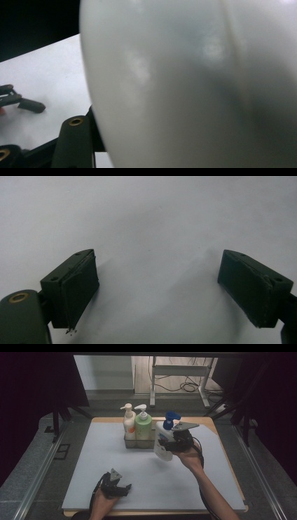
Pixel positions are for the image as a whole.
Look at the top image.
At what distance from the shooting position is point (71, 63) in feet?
1.296

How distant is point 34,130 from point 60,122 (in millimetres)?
45

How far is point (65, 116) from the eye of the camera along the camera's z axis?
30.0 cm

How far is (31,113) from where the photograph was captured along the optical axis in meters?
0.300

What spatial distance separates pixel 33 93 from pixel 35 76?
52 millimetres

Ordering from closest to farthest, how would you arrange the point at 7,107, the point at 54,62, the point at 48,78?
1. the point at 7,107
2. the point at 48,78
3. the point at 54,62

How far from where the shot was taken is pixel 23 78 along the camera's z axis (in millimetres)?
357

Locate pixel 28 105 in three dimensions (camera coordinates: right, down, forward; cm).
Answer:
(-22.1, 4.0, 27.9)

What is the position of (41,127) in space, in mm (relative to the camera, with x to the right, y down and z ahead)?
(-200, 83, 283)

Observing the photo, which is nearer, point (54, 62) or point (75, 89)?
point (75, 89)

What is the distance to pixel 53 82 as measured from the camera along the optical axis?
1.155 ft

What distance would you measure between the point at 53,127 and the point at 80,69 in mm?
155

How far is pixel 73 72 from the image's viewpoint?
0.376 metres

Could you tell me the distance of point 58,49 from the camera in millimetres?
430

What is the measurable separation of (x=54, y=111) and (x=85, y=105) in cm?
5.9

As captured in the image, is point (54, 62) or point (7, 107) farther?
point (54, 62)

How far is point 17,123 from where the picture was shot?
28.6 centimetres
